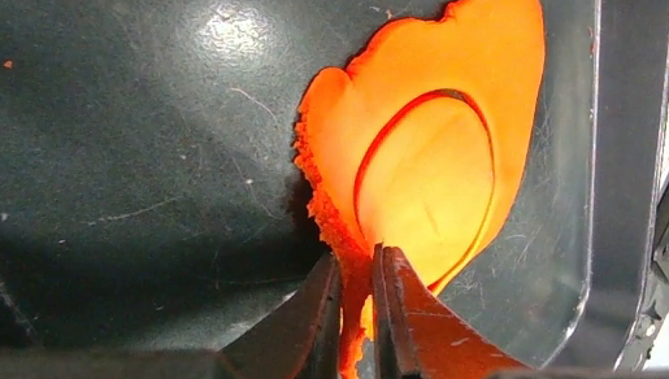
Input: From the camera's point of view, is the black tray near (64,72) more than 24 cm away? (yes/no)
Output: No.
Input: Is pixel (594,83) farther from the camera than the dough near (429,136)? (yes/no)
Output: Yes.
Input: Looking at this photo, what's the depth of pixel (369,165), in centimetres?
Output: ~14 cm.
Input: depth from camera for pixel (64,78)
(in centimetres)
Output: ~10 cm.
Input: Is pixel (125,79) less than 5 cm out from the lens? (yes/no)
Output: No.
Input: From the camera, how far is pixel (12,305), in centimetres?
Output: ~10 cm.
